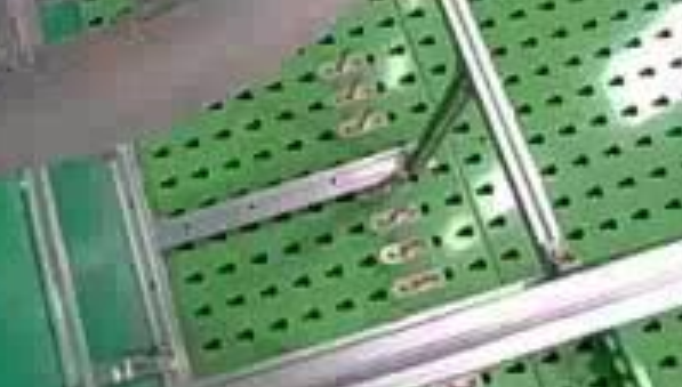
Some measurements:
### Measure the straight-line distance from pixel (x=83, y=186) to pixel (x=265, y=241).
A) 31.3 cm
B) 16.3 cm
A

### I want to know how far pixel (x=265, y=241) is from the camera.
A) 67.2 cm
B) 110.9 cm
B

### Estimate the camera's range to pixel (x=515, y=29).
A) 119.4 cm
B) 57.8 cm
A

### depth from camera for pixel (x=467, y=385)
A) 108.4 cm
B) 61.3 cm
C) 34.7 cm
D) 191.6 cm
A

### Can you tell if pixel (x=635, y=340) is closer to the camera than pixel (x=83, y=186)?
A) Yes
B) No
B

